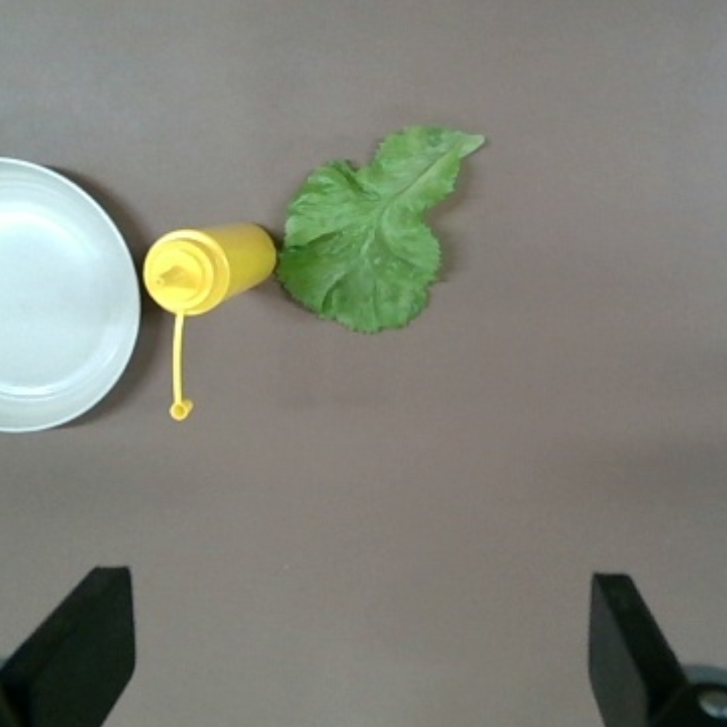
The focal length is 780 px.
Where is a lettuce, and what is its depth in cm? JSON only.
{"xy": [373, 236], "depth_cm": 54.4}
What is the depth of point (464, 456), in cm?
58.2
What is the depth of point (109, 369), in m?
0.564
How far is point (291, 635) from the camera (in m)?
0.610
